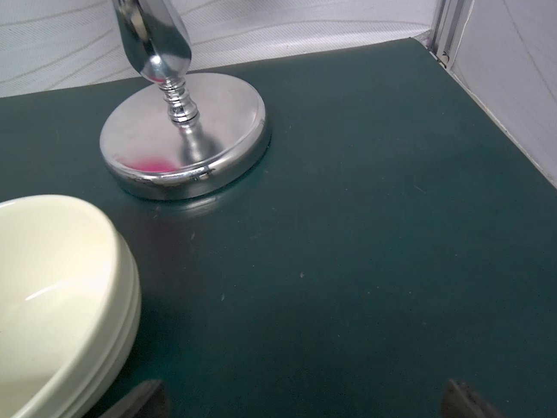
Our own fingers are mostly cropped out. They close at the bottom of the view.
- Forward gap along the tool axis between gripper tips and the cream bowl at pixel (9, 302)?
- approximately 0.064 m
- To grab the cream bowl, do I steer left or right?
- left
